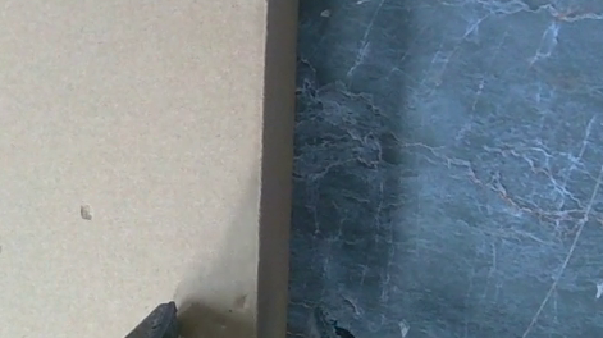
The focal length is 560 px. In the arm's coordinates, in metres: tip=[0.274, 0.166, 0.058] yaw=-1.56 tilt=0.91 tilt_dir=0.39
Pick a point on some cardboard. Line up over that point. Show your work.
Cardboard: at (22, 96)
Where the gripper would land: (248, 311)
Offset right in the picture ≈ -0.081 m
Offset up in the picture ≈ 0.066 m
Picture right, in the arm's axes = (cos(yaw), sin(yaw)) = (cos(-1.56), sin(-1.56)) = (0.011, -1.000)
Picture up, in the arm's axes = (-sin(yaw), cos(yaw)) = (1.000, 0.011)
Move = offset right × picture right + offset up × picture up = -0.081 × (0.011, -1.000) + 0.066 × (1.000, 0.011) = (0.065, 0.082) m
New position = tip + move = (0.274, 0.166) + (0.065, 0.082) = (0.339, 0.248) m
Distance to move = √(0.065² + 0.082²) = 0.105 m
Lined up before moving (within 0.02 m)? 0.105 ≥ 0.02, so no
